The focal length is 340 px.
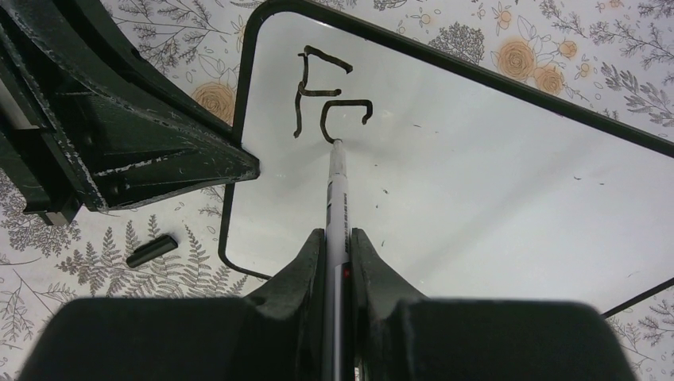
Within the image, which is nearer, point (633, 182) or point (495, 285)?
point (633, 182)

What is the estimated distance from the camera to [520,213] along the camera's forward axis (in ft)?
0.65

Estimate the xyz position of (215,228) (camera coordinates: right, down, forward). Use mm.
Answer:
(-110, 30, 302)

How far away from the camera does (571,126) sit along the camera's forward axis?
15.7cm

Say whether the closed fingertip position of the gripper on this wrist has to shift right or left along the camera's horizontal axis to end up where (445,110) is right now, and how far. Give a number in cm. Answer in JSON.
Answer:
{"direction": "right", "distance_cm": 4.9}

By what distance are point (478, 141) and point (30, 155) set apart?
7.95 inches

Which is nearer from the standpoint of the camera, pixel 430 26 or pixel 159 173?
pixel 159 173

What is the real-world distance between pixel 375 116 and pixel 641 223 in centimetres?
16.6

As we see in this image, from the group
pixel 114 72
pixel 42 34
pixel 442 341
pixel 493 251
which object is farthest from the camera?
pixel 493 251

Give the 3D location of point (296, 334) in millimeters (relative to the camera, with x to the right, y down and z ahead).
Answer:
(-7, 22, 54)

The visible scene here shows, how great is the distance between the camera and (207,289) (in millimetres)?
303

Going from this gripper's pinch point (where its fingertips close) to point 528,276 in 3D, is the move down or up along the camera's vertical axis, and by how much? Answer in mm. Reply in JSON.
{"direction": "down", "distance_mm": 40}

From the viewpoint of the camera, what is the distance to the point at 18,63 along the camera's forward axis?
0.413 ft

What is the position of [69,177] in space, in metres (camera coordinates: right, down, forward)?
(-0.126, -0.008, 0.158)

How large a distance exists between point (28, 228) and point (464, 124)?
0.35 meters

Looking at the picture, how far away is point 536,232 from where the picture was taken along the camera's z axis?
0.21 meters

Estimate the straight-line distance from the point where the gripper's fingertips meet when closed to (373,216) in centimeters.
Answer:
7.0

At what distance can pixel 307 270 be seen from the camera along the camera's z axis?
0.10 m

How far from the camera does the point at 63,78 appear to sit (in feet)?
0.46

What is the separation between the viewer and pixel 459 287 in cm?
26.2

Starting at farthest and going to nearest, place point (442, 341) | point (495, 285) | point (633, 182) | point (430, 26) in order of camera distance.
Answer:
point (430, 26)
point (495, 285)
point (633, 182)
point (442, 341)

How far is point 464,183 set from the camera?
0.19 meters

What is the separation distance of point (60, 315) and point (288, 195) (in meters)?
0.18

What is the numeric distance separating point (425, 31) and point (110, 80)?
0.27m

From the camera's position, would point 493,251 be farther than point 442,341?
Yes

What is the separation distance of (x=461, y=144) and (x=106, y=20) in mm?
181

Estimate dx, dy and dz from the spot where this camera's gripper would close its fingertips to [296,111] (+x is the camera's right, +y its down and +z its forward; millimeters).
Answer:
(-21, -59, 18)
